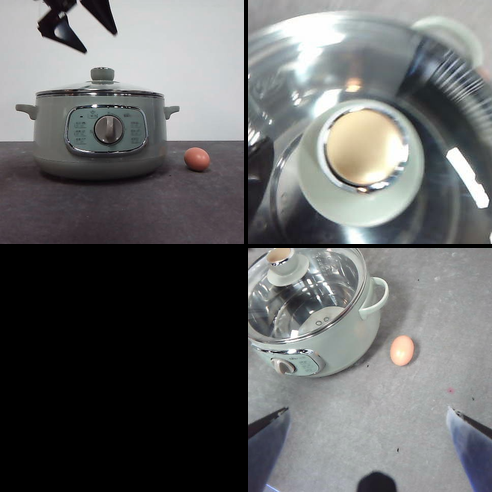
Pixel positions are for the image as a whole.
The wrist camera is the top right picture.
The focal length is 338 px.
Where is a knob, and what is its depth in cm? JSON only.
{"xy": [365, 160], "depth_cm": 16.8}
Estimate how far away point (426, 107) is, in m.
0.310
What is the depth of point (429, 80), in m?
0.292
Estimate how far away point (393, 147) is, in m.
0.173
